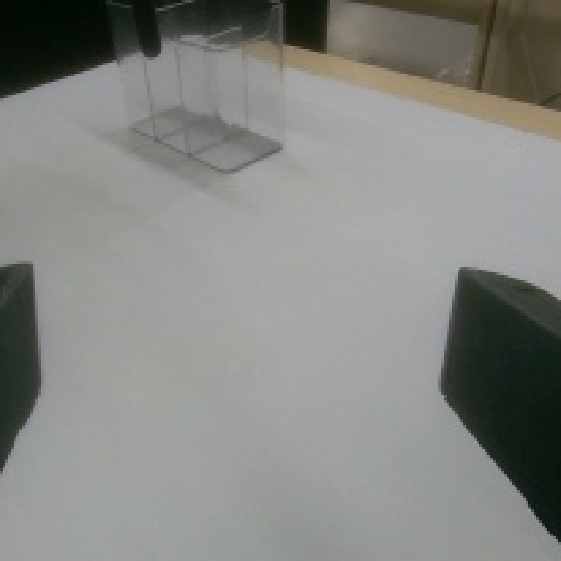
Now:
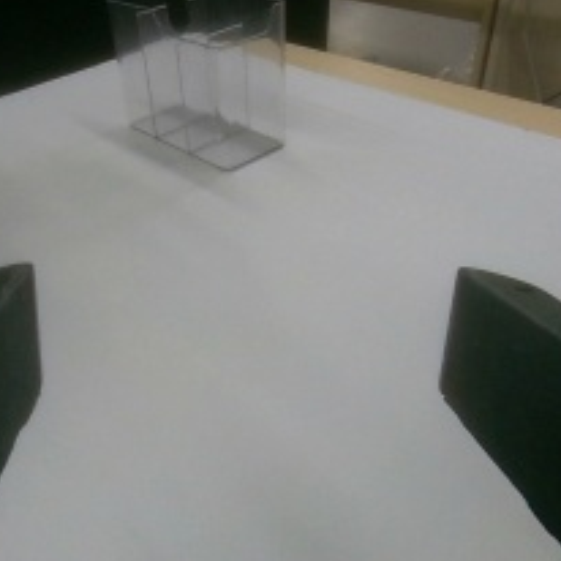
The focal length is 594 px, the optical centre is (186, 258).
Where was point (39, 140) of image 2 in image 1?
[39, 142]
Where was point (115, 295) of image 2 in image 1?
[115, 296]
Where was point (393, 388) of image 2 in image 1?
[392, 388]
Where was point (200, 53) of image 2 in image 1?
[199, 55]
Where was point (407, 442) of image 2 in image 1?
[405, 442]
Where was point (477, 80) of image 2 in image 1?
[476, 82]
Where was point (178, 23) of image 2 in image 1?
[177, 25]
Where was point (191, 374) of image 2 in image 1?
[191, 375]
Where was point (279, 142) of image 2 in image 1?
[278, 144]
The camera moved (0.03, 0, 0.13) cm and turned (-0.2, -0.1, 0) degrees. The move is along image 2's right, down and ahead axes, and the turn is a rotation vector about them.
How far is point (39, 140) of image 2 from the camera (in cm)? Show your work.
In image 1: (39, 142)
Lens distortion: small
Without the rotation = (39, 142) rotated by (0.2, 0.1, 0) degrees = (40, 140)
Shift in x = 40 − 39 = 1 px, too small to triangulate
Estimated depth ≈ 48.4 cm
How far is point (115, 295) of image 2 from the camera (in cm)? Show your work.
In image 1: (115, 296)
Lens distortion: small
Without the rotation = (115, 296) rotated by (0.2, 0.1, 0) degrees = (116, 294)
Shift in x = 116 − 115 = 1 px, too small to triangulate
Estimated depth ≈ 31.7 cm
